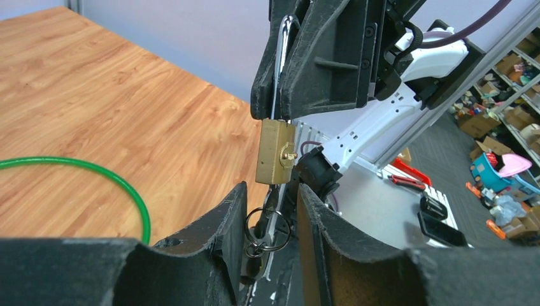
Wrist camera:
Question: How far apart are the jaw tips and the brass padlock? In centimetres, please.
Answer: 4.3 centimeters

